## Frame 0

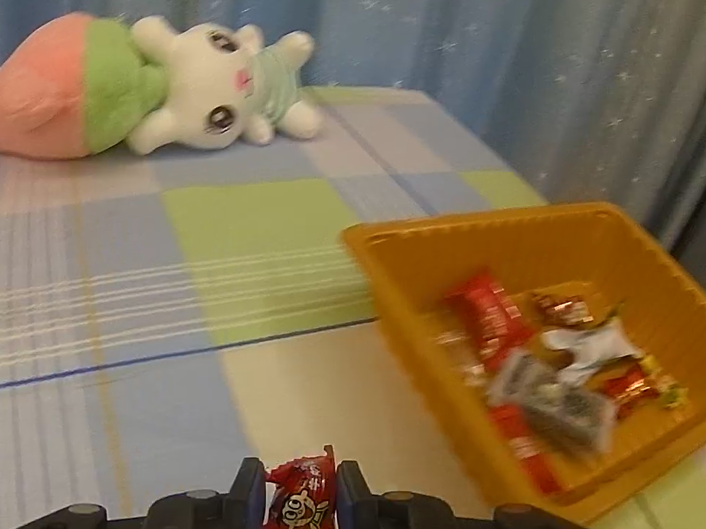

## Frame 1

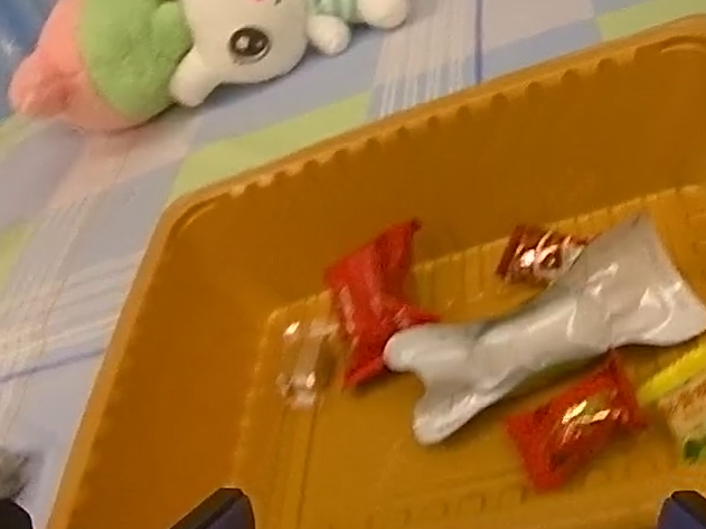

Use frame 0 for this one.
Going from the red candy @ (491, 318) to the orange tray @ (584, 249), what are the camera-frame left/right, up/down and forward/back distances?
Right 0.11 meters; up 0.06 meters; forward 0.07 meters.
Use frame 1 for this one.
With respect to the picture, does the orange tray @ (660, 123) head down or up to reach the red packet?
Down.
